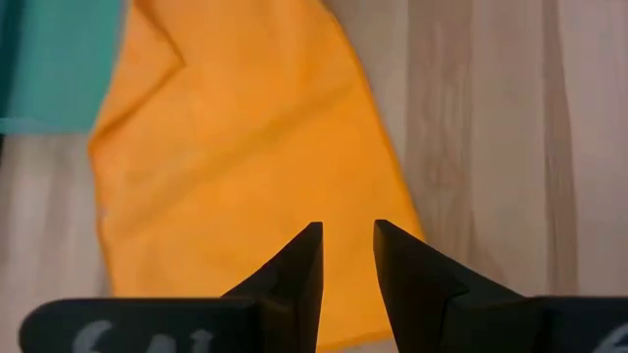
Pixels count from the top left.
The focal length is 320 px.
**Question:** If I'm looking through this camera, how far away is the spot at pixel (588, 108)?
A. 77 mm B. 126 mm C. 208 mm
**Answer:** C.

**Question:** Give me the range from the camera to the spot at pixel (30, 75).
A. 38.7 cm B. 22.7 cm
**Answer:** A.

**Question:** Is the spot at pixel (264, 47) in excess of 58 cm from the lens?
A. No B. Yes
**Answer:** A.

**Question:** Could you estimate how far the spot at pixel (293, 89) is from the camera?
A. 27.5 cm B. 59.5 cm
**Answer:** A.

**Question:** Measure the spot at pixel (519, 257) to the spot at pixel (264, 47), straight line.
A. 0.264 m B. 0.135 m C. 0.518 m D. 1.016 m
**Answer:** A.

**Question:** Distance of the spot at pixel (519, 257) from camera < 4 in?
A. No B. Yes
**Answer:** A.

